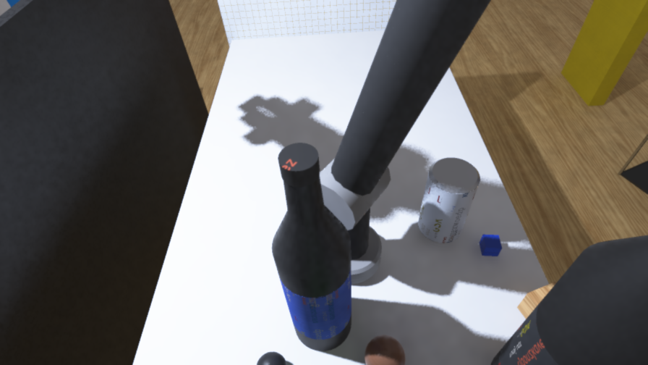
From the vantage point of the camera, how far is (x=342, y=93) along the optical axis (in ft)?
2.77

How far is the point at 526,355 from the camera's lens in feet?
1.13

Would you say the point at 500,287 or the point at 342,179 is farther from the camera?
the point at 500,287

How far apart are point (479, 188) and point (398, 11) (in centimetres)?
46.2

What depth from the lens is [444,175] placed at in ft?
1.62

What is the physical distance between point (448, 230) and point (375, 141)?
270 millimetres

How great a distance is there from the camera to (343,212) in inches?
16.24

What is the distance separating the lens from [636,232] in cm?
124.8

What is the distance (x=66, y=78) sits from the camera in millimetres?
585

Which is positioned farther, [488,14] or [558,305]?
[488,14]

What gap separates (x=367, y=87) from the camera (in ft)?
0.99

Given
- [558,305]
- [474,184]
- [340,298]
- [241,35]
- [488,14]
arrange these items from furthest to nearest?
[488,14] > [241,35] > [474,184] > [340,298] > [558,305]

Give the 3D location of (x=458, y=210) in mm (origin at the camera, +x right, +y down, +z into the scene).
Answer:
(180, 37, 504)

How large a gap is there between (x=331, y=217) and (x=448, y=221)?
0.25 metres

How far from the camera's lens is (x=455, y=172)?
0.50m

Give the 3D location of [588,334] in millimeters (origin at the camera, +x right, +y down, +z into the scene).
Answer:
(185, 107, 263)

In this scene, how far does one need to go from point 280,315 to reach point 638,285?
0.39 meters

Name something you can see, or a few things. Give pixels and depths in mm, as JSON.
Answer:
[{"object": "can", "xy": [448, 198], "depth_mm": 490}, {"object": "ball", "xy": [384, 351], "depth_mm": 422}, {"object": "bottle", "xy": [312, 254], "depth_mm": 323}, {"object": "block", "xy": [490, 245], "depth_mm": 534}]
